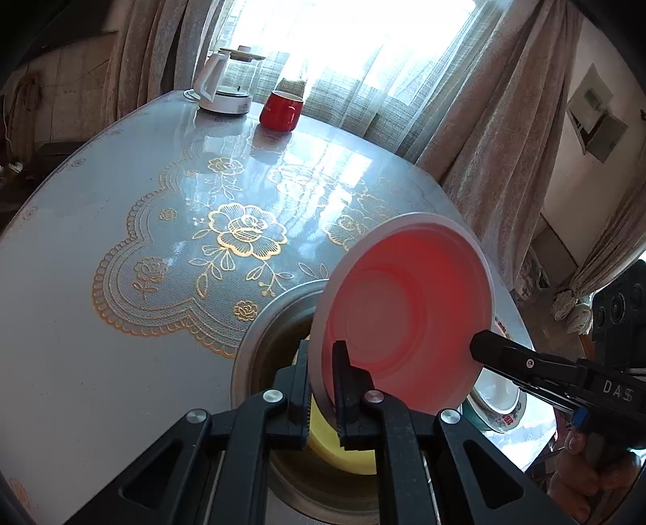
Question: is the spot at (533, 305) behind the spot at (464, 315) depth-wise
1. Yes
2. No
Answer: 1

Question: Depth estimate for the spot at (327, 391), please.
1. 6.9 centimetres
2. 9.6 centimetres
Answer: 2

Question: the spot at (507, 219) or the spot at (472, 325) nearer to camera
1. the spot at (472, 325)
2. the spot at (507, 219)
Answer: 1

